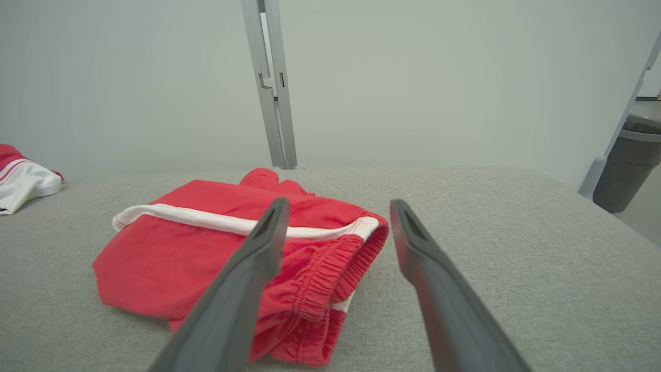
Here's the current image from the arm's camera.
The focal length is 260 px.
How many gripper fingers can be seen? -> Two fingers
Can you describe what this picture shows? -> A gripper reaches toward a crumpled red garment with a white stripe on a grey surface, with a pale wall or panel behind it.
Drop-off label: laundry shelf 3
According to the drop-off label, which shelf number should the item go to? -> Shelf 3
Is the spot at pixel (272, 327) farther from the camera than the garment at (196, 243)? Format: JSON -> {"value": false}
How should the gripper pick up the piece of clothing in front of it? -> Pinch a raised fold of the fabric gently and lift it slowly so it doesn't slip or snag.
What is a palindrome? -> It is a word or phrase that reads the same forwards and backwards, such as "level".
